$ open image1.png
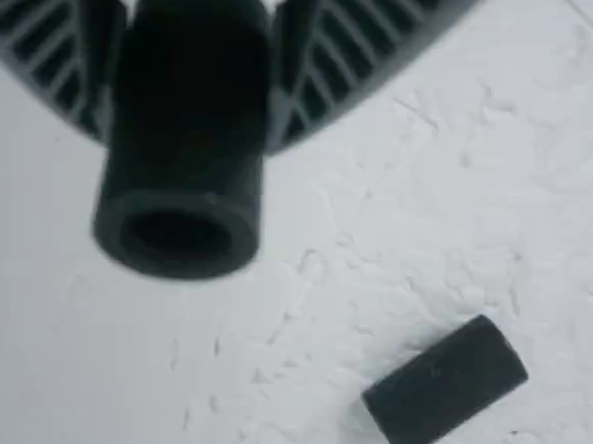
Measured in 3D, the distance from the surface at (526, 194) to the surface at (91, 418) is 23.3 cm.
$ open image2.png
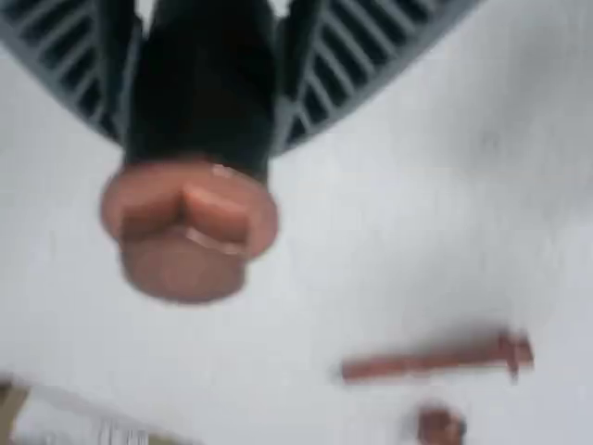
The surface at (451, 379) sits 26.2 cm from the camera.
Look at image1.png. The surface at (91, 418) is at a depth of 22.5 cm.
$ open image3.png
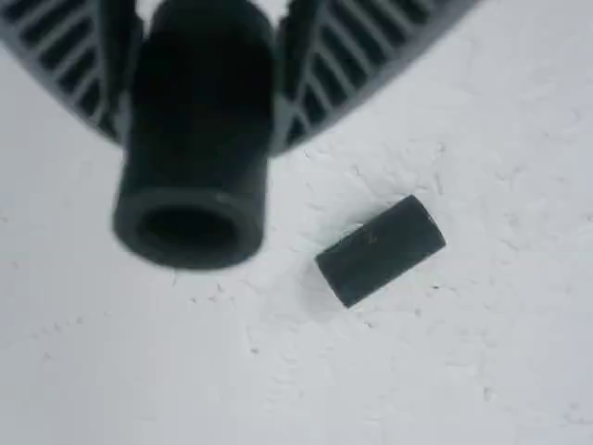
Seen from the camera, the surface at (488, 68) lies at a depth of 25.3 cm.
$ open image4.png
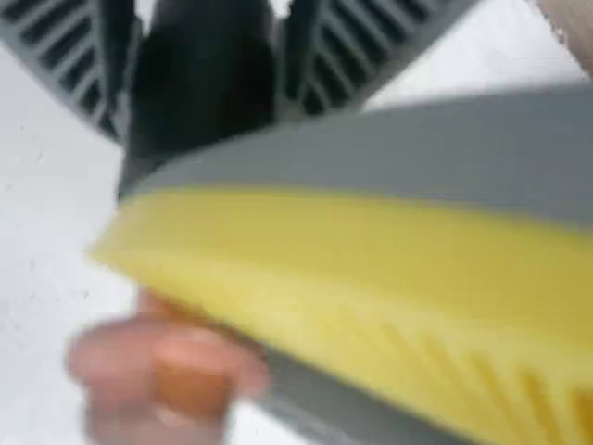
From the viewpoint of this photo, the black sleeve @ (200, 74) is 7.6 cm away.
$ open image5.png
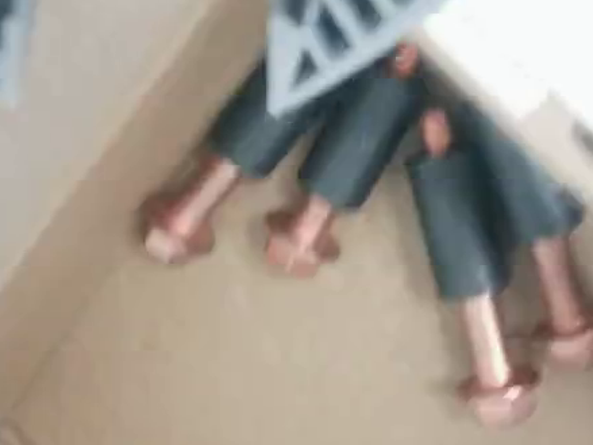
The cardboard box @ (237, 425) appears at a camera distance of 22.2 cm.
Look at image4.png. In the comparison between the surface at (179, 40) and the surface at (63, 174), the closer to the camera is the surface at (179, 40).
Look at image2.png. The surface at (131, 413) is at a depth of 29.0 cm.
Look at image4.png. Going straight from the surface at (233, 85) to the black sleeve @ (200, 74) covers 0.6 cm.
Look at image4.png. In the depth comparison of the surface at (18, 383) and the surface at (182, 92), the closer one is the surface at (182, 92).
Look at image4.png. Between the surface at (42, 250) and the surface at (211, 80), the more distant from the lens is the surface at (42, 250).
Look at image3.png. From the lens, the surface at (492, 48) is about 25.4 cm away.
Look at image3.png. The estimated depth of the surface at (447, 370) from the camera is 21.9 cm.
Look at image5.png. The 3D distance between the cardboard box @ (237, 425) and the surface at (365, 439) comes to 4.6 cm.
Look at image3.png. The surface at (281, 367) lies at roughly 23.6 cm from the camera.
